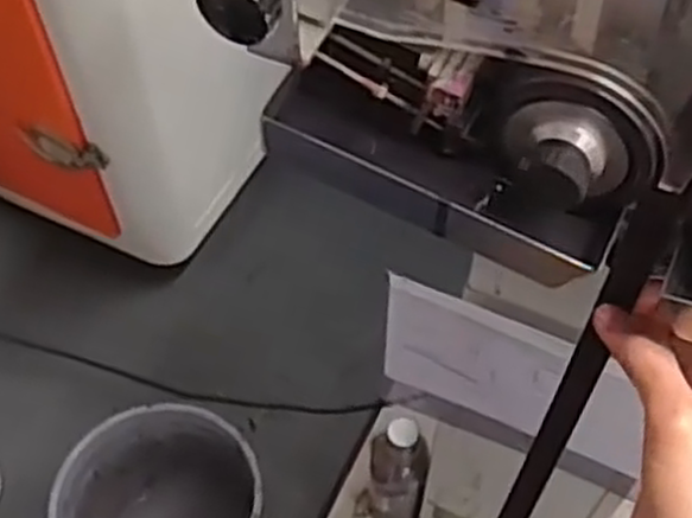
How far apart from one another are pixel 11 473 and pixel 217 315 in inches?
17.99

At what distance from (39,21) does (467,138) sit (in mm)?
1111

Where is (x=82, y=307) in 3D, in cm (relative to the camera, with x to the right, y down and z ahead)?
(-50.4, 9.4, 177.6)

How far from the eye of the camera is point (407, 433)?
108.9 cm

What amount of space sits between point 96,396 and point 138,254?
27.2 cm

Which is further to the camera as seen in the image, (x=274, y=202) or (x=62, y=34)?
(x=274, y=202)

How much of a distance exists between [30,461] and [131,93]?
683 millimetres

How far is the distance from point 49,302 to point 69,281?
0.06m

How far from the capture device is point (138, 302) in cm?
175.6

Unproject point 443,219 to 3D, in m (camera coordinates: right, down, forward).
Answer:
(0.037, -0.015, 0.347)

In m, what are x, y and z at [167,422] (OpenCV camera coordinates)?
(-0.248, 0.229, 1.281)

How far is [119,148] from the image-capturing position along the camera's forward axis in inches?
58.60

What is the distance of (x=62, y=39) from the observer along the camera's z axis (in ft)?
4.35

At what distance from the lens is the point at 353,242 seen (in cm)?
175.4

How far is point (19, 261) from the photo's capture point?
1852mm

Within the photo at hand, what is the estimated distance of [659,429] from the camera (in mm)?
338

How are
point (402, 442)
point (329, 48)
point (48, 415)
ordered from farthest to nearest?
point (48, 415)
point (402, 442)
point (329, 48)

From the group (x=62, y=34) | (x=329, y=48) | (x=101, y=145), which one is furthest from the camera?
(x=101, y=145)

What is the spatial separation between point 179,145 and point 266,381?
490 millimetres

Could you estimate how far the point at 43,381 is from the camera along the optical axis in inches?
67.30

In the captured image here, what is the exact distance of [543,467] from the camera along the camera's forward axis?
0.47 m

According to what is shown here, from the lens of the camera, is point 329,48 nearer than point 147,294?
Yes
